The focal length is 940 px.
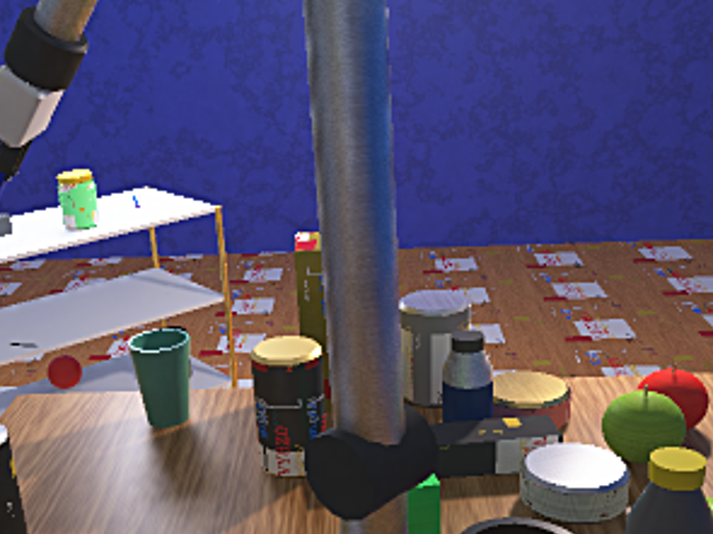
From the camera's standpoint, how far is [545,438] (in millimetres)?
870

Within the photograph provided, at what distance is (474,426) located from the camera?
89.4 centimetres

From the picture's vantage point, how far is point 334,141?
19.68 inches

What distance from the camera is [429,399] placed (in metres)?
1.007

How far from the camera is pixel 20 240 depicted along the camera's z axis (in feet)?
5.569

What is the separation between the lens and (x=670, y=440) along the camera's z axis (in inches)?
33.87

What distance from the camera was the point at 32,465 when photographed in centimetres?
91.4

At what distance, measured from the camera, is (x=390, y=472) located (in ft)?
1.787

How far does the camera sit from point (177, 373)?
972mm
